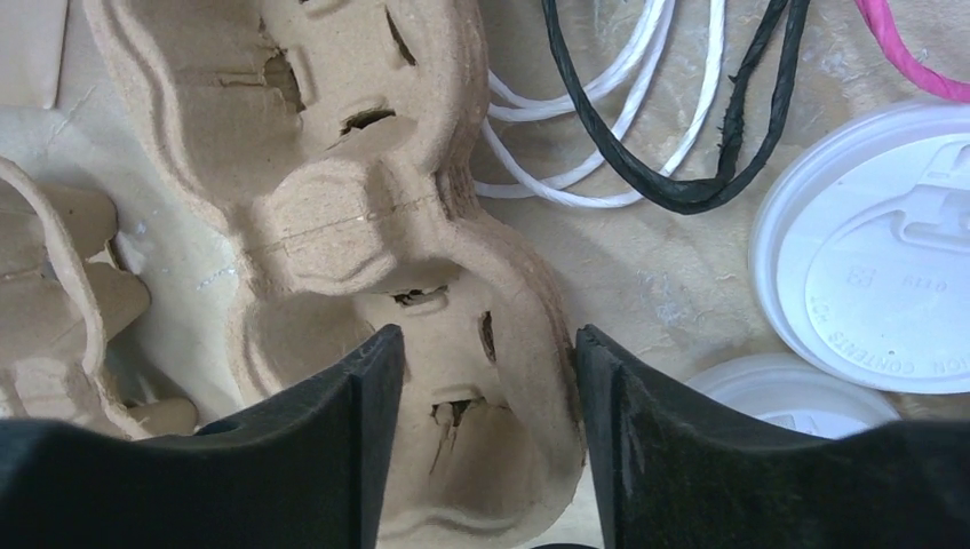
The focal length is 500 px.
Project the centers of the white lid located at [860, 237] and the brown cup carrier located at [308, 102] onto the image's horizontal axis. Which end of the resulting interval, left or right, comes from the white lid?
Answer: right
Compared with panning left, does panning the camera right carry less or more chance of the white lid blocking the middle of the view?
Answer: more
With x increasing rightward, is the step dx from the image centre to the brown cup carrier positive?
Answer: no
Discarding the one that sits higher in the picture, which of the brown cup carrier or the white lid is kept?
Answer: the white lid
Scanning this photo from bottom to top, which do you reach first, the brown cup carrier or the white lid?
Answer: the white lid
